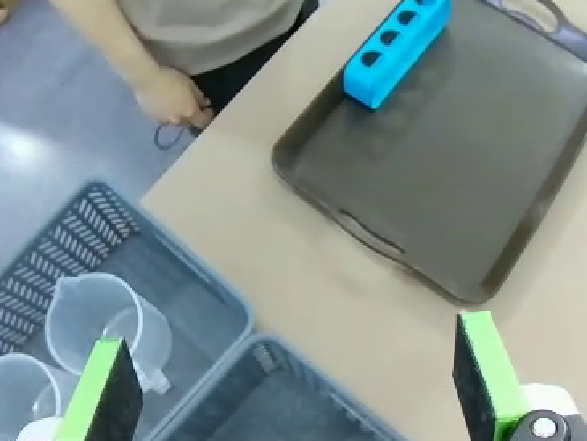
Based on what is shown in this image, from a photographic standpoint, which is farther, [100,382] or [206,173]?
[206,173]

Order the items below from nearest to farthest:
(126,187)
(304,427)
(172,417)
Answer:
(172,417) → (304,427) → (126,187)

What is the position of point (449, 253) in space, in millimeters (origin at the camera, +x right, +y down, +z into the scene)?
(167, 36, 612)

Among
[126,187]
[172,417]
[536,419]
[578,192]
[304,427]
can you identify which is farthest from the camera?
[126,187]

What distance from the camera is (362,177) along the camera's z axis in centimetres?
65.1

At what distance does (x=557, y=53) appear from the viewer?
68.7cm

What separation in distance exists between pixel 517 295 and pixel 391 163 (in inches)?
7.97

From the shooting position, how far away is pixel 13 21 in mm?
2036

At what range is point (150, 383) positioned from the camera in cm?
49.9

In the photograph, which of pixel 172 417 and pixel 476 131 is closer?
pixel 172 417

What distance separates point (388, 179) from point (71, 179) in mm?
1356

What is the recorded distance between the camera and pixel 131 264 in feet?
2.086

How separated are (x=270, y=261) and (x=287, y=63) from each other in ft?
0.845

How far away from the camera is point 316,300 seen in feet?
2.007

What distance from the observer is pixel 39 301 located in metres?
0.585

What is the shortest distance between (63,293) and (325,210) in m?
0.284

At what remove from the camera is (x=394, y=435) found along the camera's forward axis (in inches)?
17.29

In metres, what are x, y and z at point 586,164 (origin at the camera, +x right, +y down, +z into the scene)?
(0.348, -0.060, 0.633)

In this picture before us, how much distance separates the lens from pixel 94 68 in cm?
189.6

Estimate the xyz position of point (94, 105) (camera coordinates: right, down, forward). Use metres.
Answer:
(-0.659, -0.378, 1.835)

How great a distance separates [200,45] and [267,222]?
28.7 centimetres

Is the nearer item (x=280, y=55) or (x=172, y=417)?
(x=172, y=417)

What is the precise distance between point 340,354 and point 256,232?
162 mm
